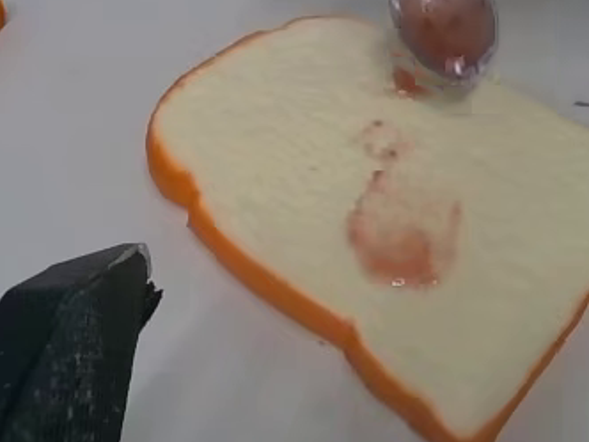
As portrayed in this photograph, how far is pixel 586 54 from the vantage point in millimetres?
246

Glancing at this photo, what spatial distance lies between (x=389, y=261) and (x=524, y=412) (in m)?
0.047

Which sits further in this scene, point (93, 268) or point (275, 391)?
point (275, 391)

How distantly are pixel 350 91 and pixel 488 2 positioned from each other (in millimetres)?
49

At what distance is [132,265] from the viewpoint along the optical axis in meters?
0.098

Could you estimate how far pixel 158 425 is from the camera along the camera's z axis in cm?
16.0

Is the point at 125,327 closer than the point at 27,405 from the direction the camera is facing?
No

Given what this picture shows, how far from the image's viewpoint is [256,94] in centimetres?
21.3

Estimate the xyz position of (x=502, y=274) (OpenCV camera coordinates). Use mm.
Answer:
(52, 13, 172)

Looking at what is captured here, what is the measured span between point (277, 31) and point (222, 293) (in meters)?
0.097

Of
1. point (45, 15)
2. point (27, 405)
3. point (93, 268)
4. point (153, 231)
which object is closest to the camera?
point (27, 405)

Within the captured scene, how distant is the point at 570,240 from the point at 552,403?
4.4cm

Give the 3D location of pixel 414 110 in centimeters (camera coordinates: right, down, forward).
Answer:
(3.7, -3.4, 21.1)

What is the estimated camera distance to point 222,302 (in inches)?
7.08

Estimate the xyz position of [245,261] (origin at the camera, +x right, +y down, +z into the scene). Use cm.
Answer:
(-1.2, 1.0, 17.8)

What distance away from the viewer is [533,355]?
0.157 meters

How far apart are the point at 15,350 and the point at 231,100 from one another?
150 mm

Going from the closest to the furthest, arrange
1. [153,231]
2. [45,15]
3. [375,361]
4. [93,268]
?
[93,268]
[375,361]
[153,231]
[45,15]

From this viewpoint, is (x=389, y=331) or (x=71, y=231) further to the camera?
(x=71, y=231)

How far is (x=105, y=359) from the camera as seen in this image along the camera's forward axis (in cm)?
8.4

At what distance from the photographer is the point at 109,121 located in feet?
0.739

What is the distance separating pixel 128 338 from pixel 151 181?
118 mm

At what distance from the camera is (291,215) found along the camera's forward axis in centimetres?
18.4
